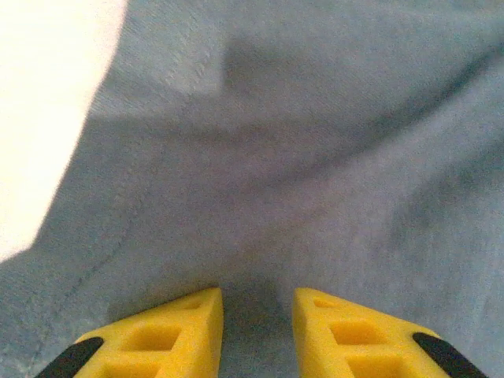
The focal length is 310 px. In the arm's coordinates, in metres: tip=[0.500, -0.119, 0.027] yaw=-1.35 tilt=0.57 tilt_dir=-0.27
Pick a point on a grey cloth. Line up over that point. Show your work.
Grey cloth: pixel (273, 147)
Going straight down, the gripper lands at: (253, 300)
Error right in the image ≈ 0.007 m
Error up in the image ≈ 0.049 m
Image right, in the arm's axes = (cos(yaw), sin(yaw)) = (cos(-1.35), sin(-1.35)) = (0.219, -0.976)
Image up, in the arm's axes = (-sin(yaw), cos(yaw)) = (0.976, 0.219)
Move = error right * image right + error up * image up = 0.007 * (0.219, -0.976) + 0.049 * (0.976, 0.219) = (0.049, 0.004) m
New position = tip + move = (0.500, -0.119) + (0.049, 0.004) = (0.549, -0.115) m
Length of the move = sqrt(0.049^2 + 0.004^2) = 0.049 m
Lined up before moving (within 0.02 m)? 0.049 >= 0.02, so no
